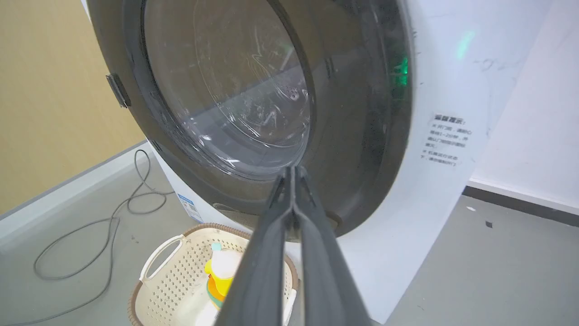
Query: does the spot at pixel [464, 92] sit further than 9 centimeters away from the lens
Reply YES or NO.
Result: YES
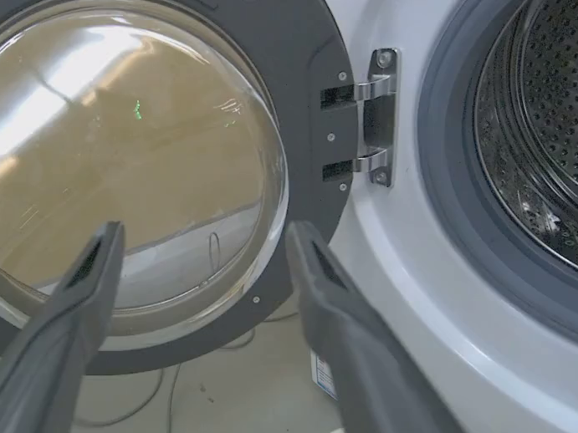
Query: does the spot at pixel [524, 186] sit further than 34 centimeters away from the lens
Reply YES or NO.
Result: YES
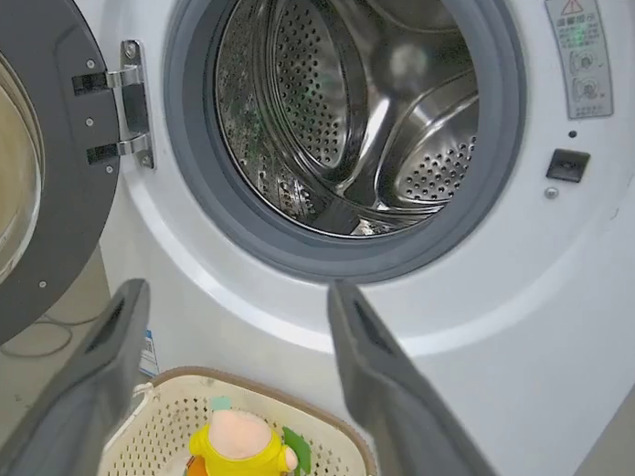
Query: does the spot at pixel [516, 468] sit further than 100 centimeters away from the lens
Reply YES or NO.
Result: NO
